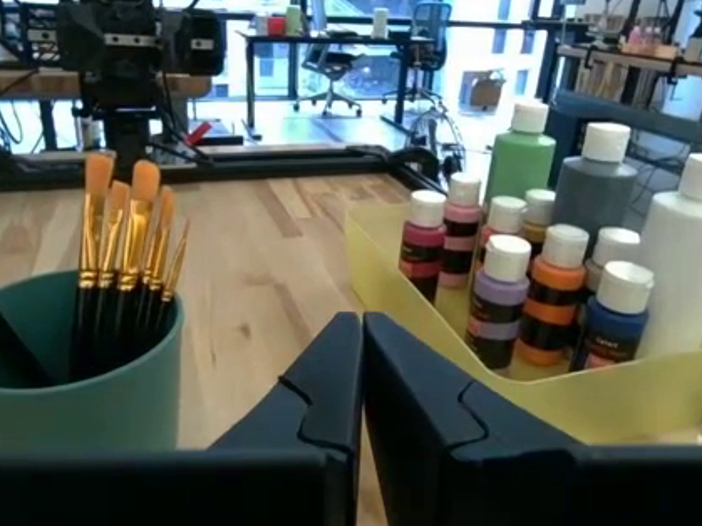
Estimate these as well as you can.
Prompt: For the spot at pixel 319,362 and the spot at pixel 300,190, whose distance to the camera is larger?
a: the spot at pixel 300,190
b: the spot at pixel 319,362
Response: a

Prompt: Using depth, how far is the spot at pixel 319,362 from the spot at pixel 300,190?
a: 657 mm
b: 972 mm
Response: a

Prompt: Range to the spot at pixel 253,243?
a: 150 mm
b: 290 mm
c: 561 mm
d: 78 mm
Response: c

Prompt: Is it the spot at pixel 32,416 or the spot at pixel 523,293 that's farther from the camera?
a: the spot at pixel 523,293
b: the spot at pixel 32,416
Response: a

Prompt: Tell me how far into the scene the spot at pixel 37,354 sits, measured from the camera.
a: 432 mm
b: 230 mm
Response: b

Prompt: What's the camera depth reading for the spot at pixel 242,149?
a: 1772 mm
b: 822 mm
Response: b

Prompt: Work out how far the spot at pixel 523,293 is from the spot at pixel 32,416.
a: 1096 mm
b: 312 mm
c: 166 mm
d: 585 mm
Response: b

